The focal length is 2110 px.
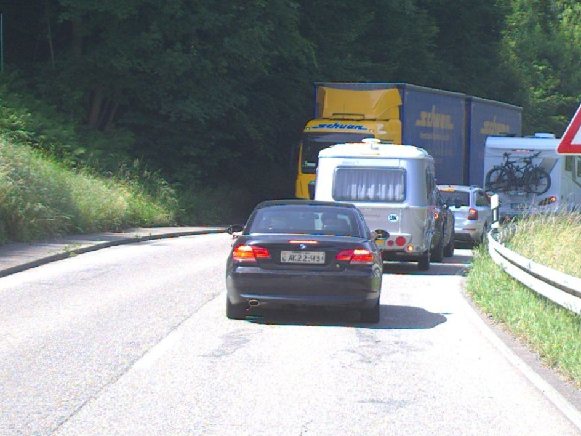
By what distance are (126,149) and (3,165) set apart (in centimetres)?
1835

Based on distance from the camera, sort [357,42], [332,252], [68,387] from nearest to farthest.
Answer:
[68,387] → [332,252] → [357,42]

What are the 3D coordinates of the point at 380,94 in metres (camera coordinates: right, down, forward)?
(2.45, -3.35, 57.55)

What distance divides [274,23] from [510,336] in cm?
3565

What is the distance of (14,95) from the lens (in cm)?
5388

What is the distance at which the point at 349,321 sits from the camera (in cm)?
2404

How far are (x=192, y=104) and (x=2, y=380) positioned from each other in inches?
1586

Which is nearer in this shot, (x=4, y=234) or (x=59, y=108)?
(x=4, y=234)

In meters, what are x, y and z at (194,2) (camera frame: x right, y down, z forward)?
(-2.46, -5.45, 53.85)

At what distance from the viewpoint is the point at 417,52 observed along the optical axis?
72615 mm

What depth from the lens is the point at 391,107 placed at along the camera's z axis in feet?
187

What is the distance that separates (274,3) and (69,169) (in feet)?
29.7

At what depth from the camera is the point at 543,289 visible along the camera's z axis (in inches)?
977

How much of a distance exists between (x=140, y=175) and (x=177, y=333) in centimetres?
3204

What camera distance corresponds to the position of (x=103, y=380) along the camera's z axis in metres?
16.4

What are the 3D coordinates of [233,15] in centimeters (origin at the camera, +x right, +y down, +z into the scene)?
(-148, -522, 5487)

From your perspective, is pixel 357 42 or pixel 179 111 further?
pixel 357 42

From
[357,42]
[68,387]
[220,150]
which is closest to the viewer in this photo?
[68,387]

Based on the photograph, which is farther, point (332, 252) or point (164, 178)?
point (164, 178)

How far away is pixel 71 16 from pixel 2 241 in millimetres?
19539

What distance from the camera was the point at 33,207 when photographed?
41875 millimetres

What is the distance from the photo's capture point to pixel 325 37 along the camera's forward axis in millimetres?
63895

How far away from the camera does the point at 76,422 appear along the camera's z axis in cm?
1359
